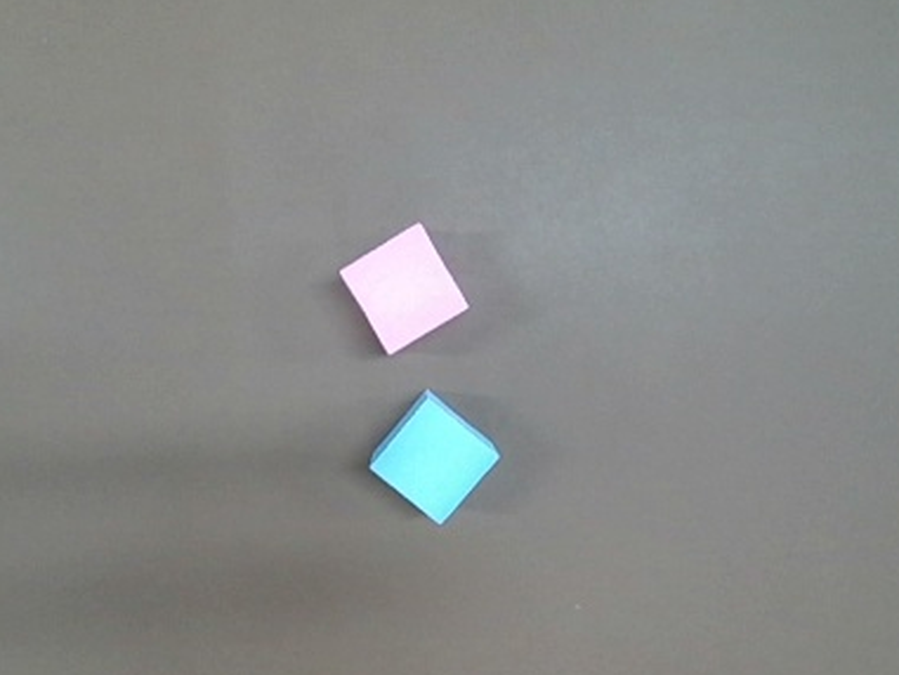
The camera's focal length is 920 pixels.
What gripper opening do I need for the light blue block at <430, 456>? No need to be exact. roughly 6 centimeters
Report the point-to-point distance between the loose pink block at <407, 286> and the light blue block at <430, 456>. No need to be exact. roughly 11 centimeters
